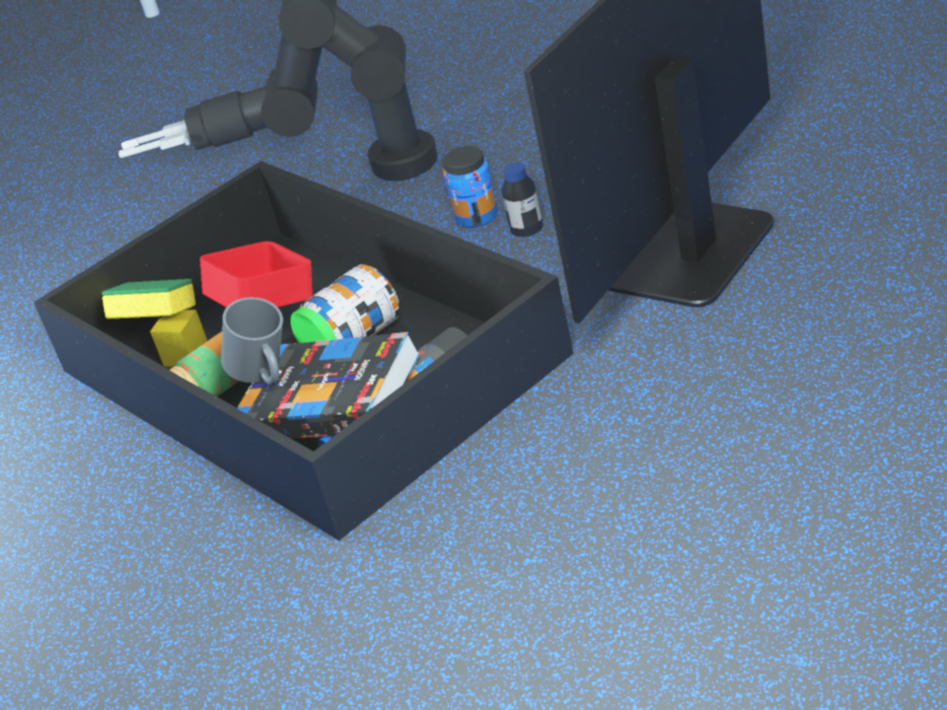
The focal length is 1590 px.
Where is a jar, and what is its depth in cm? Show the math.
Location: (347, 308)
Edges: (305, 341), (390, 283)
Size in the image = √((390 - 305)² + (341 - 283)²) = 103 px
Real size ≈ 13.3 cm
Depth = focal length · real size / size in the image = 1590 · 13.3 / 103 = 205.3 cm
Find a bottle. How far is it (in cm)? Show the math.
Location: (521, 201)
Edges: (512, 163), (528, 236)
Size in the image = √((528 - 512)² + (236 - 163)²) = 75 px
Real size ≈ 10.7 cm
Depth = focal length · real size / size in the image = 1590 · 10.7 / 75 = 226.8 cm
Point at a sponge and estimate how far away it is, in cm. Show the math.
Location: (148, 299)
Edges: (104, 301), (193, 296)
Size in the image = √((193 - 104)² + (301 - 296)²) = 89 px
Real size ≈ 11.9 cm
Depth = focal length · real size / size in the image = 1590 · 11.9 / 89 = 212.6 cm
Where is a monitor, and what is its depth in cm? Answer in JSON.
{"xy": [649, 146], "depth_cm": 196.6}
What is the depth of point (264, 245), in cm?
212.2
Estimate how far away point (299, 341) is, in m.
2.084
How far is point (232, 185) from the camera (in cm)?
228.0
